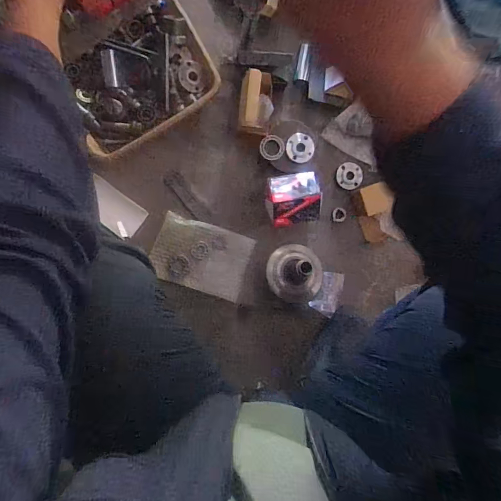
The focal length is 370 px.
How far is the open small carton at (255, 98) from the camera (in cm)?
66.5
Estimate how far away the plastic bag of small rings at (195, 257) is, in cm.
73.0
